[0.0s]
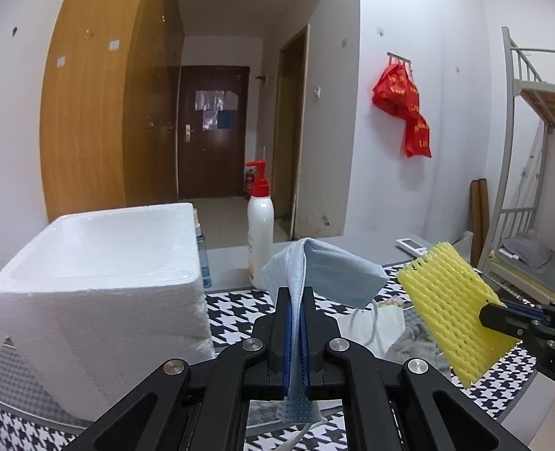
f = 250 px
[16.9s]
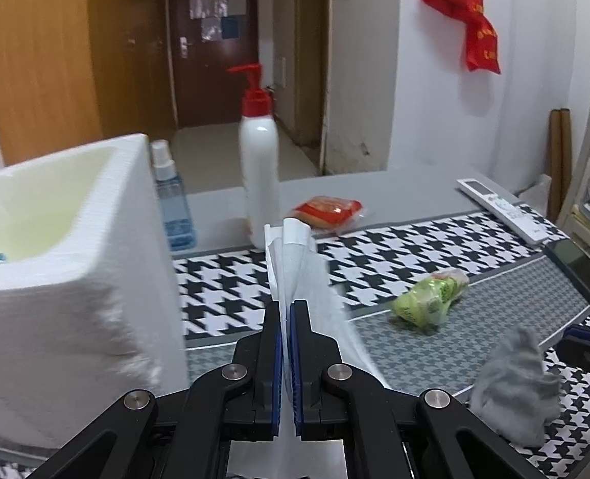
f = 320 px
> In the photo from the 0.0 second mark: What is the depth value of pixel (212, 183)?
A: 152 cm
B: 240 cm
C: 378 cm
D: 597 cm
C
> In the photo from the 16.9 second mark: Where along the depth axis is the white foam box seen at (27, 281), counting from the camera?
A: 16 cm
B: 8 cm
B
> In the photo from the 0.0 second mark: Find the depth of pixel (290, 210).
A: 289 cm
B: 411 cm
A
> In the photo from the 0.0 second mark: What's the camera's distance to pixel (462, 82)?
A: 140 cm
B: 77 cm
A
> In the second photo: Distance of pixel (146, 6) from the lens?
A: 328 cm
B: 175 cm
B
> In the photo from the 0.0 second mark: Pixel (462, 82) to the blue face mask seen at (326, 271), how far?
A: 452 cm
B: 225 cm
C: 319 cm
B
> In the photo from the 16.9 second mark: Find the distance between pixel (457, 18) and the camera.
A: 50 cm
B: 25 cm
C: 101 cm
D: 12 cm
C
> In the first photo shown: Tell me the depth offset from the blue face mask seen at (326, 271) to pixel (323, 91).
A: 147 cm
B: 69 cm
A
